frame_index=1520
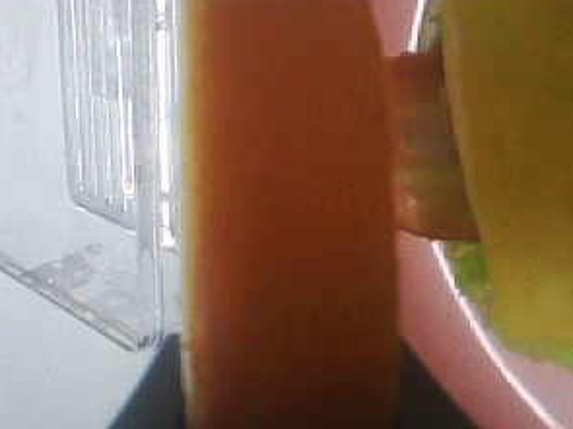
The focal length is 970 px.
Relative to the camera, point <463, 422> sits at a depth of 9.4cm.
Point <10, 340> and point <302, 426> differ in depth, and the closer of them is point <302, 426>.
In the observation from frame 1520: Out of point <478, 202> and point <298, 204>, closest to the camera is point <298, 204>.
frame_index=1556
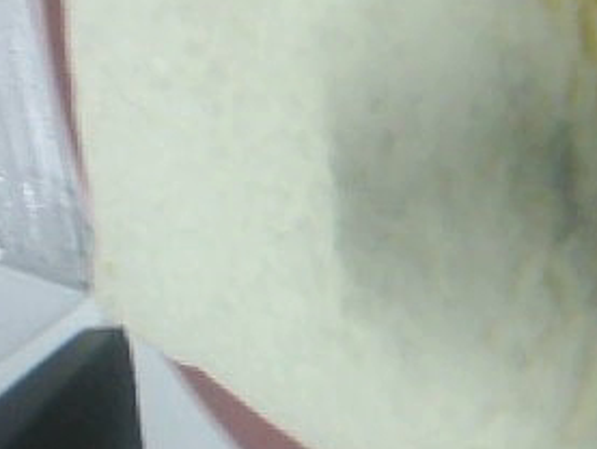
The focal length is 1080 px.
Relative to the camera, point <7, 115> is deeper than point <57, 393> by 21.7cm.
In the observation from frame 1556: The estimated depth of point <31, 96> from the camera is 30.8cm.
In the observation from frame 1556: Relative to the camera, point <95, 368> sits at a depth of 11.1cm.
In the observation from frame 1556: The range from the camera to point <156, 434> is 33.5cm.
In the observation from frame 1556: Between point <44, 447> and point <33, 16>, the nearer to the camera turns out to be point <44, 447>.
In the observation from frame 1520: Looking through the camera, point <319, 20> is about 8.6cm away.
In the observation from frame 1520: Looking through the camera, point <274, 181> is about 8.3cm away.
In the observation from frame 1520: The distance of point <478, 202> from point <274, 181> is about 14.6cm.
